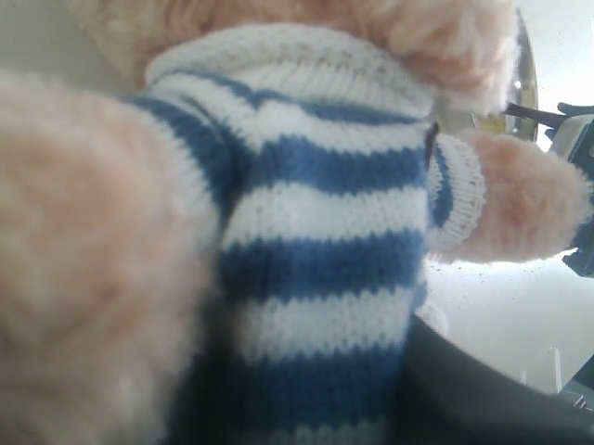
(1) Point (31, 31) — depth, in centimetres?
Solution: around 16.2 centimetres
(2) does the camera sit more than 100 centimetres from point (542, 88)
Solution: no
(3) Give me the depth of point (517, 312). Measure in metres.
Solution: around 0.480 metres
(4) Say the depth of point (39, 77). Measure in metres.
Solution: around 0.163 metres
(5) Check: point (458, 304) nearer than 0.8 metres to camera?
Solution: yes
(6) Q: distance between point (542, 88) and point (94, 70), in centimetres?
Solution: around 58.8 centimetres
